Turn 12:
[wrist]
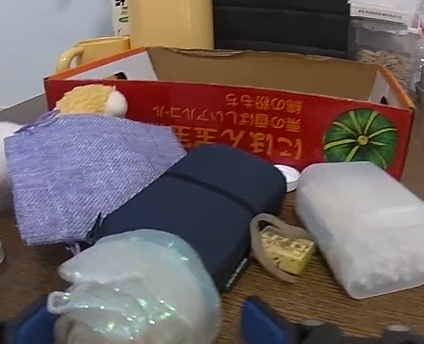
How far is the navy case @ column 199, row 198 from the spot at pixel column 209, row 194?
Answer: Looks like 0.8 cm.
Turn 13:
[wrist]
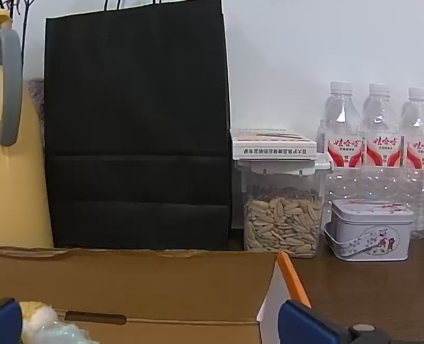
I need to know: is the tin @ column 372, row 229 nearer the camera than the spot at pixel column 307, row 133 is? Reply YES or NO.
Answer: YES
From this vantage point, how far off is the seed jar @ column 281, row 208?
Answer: 47.7 cm from the camera.
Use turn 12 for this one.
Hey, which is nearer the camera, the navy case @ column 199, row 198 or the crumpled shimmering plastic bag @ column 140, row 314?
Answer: Closer: the crumpled shimmering plastic bag
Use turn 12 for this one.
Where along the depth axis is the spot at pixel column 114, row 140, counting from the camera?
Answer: Roughly 25.9 cm.
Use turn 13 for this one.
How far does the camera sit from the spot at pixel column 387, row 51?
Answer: The spot at pixel column 387, row 51 sits about 55.6 cm away.
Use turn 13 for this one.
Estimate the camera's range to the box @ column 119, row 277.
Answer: Around 32.3 cm.
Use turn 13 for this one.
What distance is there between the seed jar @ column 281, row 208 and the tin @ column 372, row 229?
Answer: Just about 12.1 cm.
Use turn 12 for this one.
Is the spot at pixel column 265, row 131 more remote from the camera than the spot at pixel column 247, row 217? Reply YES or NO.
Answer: YES
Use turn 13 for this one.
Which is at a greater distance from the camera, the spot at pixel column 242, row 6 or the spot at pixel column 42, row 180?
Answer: The spot at pixel column 242, row 6 is deeper.
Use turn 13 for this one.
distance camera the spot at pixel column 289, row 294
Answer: 26.1 cm, roughly.
